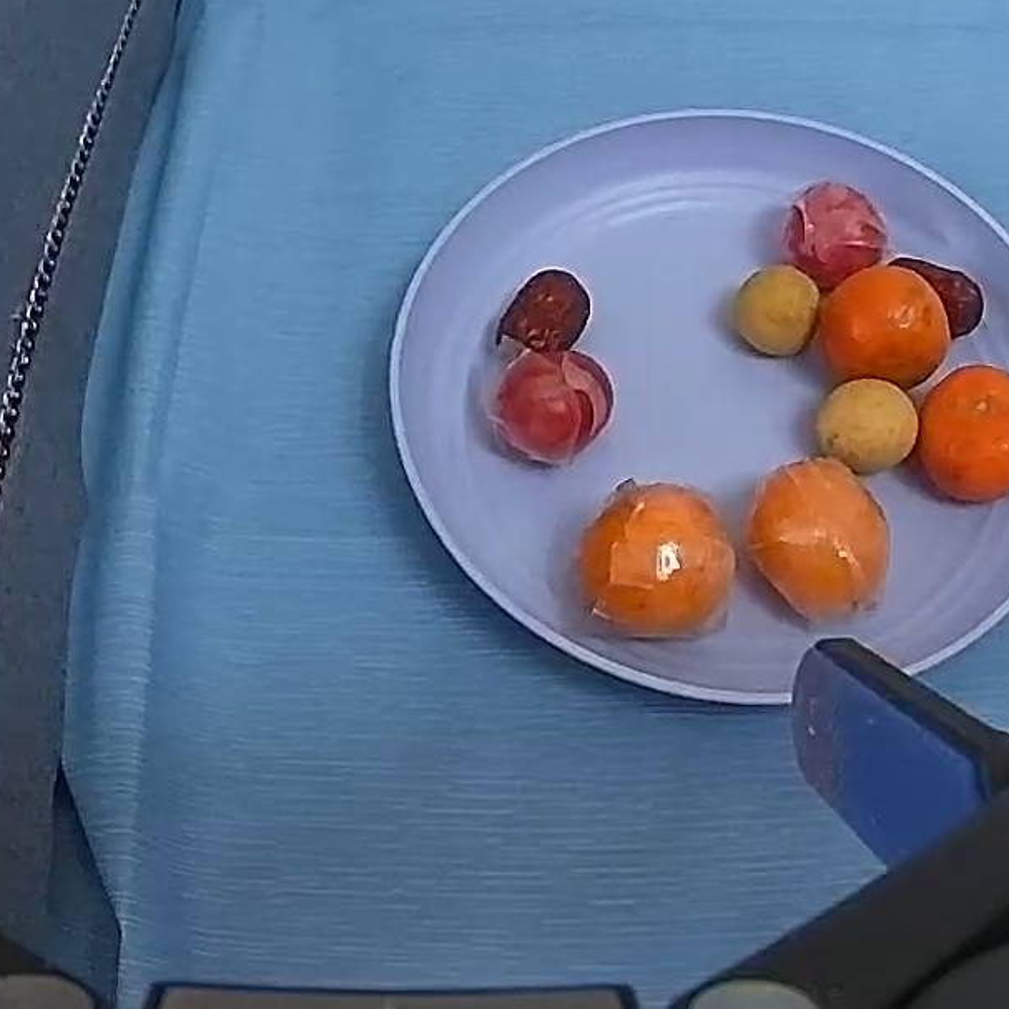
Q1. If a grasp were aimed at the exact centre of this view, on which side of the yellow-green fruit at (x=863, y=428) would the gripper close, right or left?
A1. left

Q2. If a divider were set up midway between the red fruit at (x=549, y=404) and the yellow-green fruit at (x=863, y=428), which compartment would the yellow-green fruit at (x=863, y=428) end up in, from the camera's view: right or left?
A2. right

